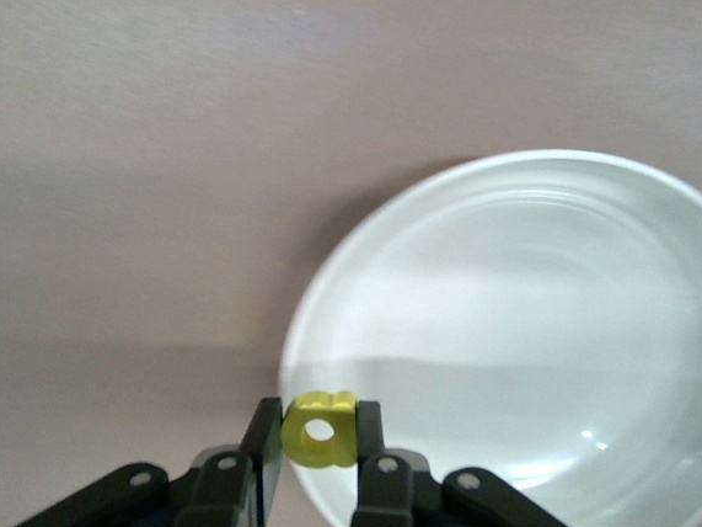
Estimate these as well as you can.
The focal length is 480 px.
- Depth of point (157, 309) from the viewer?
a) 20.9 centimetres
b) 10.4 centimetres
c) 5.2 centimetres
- a) 20.9 centimetres
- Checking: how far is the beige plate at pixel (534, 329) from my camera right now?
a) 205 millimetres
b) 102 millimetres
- a) 205 millimetres
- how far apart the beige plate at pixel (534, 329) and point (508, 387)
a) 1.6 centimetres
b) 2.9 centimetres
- b) 2.9 centimetres
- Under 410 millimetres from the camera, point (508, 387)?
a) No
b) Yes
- b) Yes
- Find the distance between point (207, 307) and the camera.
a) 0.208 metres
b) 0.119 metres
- a) 0.208 metres
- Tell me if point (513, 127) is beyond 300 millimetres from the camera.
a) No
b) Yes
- a) No
